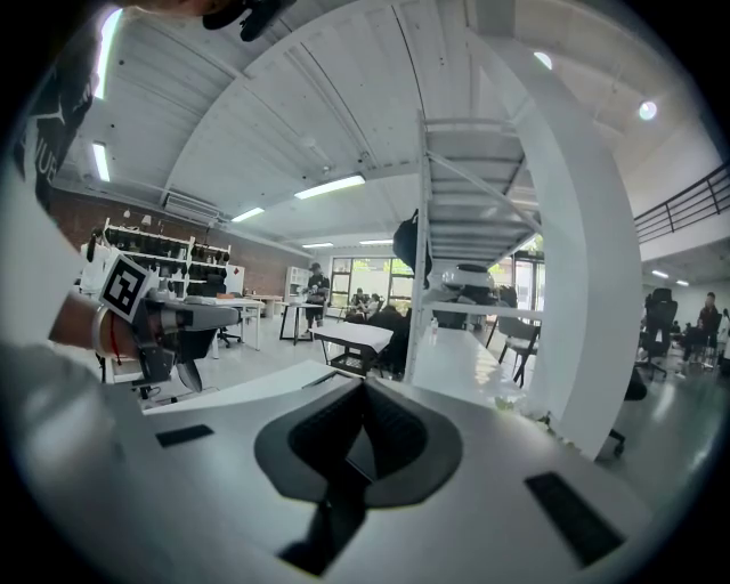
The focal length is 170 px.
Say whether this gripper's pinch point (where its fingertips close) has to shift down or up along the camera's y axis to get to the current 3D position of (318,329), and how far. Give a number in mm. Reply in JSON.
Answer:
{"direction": "down", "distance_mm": 317}

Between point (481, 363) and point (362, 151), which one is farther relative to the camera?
point (362, 151)

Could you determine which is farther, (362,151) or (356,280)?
(356,280)

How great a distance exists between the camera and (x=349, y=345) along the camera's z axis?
4.559 feet

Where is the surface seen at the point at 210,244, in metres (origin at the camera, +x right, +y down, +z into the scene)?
(-3.942, -1.220, 3.340)

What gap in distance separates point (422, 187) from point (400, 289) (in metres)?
4.520

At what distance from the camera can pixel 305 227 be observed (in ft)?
15.383

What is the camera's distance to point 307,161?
213.7 cm

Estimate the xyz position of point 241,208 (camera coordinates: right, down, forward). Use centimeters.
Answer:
(-306.6, -207.0, 337.3)

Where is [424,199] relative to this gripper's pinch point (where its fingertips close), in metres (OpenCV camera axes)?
(0.234, -0.425, 0.503)

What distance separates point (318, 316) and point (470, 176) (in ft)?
11.422

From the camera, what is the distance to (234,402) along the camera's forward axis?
305 millimetres

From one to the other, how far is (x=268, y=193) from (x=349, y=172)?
1.797 metres

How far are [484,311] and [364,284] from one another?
15.153 ft

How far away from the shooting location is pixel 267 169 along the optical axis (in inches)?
87.41

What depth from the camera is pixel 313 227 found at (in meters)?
4.698

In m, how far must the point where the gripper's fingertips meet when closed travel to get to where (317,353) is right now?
2.996

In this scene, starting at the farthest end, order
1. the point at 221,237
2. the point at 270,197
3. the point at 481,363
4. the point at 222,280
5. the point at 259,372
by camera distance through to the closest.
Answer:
the point at 221,237
the point at 270,197
the point at 222,280
the point at 259,372
the point at 481,363

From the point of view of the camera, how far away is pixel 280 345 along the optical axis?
2894 millimetres

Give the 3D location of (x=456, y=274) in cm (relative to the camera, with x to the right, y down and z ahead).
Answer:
(48.2, -10.2, 86.2)

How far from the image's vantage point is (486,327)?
4636mm

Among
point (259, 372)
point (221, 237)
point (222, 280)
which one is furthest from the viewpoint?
point (221, 237)

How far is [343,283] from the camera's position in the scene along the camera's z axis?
5248 millimetres

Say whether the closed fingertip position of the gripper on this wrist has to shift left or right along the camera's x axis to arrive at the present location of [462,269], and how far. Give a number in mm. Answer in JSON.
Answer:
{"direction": "right", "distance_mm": 521}

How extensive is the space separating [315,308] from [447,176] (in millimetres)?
3134

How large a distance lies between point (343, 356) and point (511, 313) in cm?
170.7

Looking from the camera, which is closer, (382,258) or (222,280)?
(222,280)
